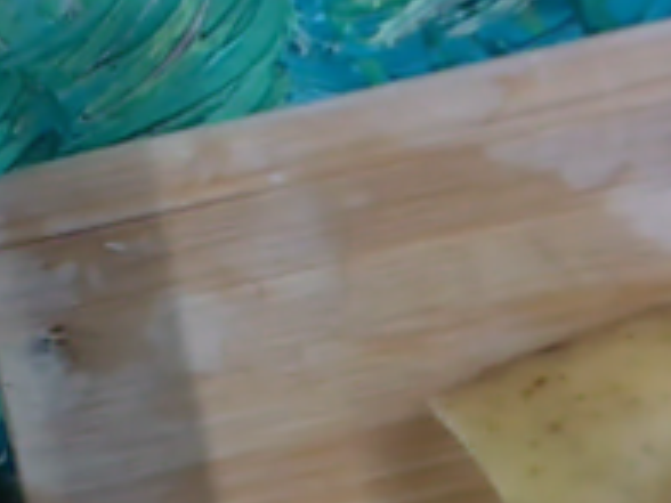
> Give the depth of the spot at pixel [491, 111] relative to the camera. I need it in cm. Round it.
Looking through the camera, the spot at pixel [491, 111] is about 38 centimetres away.
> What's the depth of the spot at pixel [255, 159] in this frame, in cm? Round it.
The estimated depth of the spot at pixel [255, 159] from the camera is 37 centimetres.
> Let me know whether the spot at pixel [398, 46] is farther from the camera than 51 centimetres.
No
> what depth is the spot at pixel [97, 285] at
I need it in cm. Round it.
The z-distance from the camera to the spot at pixel [97, 285] is 37 centimetres.
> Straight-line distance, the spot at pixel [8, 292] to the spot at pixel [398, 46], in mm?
A string stretched from the spot at pixel [8, 292] to the spot at pixel [398, 46] would measure 110 millimetres.
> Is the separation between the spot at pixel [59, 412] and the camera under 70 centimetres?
Yes
